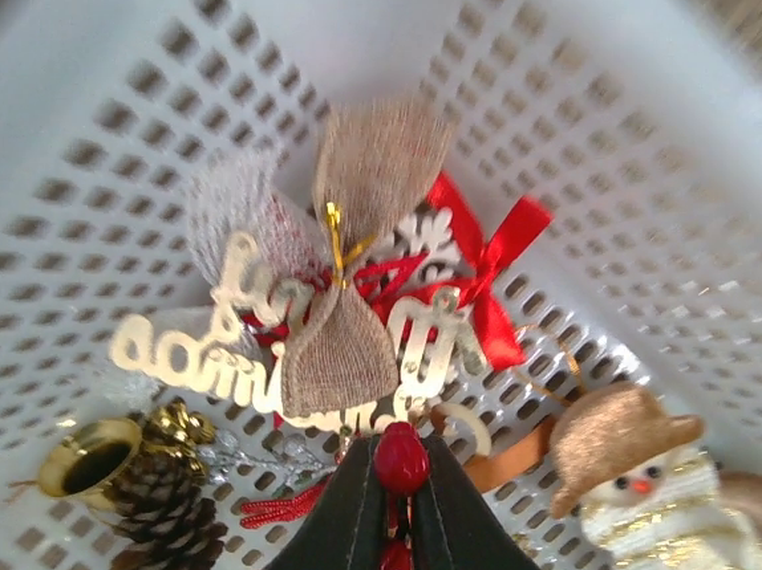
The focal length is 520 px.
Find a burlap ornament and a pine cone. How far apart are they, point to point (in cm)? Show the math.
Burlap ornament: at (382, 149), depth ≈ 15.4 cm
Pine cone: at (170, 525), depth ≈ 18.3 cm
Offset across the image ≈ 14.8 cm
Depth offset = 18.3 - 15.4 = 2.9 cm
Straight-line distance = √(offset across the image² + depth offset²) = √(14.8² + 2.9²) = 15.1 cm
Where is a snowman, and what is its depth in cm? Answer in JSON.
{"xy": [680, 526], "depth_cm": 19.2}
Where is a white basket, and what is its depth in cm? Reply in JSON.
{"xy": [598, 101], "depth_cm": 10.7}
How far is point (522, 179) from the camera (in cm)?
16.1
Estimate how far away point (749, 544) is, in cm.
18.2
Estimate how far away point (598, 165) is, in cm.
12.7
